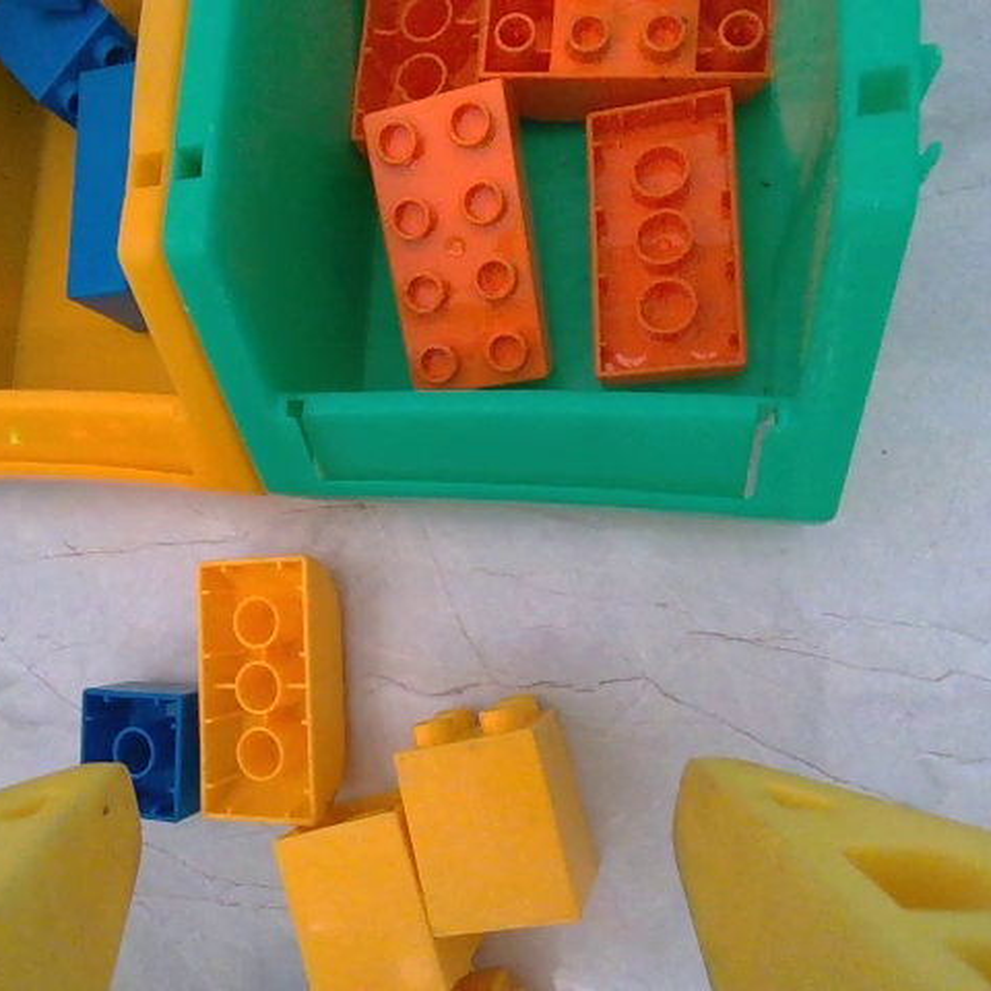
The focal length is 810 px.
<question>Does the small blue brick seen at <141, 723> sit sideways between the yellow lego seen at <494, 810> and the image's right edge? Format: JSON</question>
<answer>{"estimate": "no"}</answer>
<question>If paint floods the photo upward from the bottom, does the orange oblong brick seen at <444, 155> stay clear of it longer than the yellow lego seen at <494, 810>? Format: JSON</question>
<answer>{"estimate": "yes"}</answer>
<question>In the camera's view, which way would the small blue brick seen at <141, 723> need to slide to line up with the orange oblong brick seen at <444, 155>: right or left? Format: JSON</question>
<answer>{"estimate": "right"}</answer>
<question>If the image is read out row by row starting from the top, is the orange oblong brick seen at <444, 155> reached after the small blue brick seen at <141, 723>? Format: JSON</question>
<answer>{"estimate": "no"}</answer>
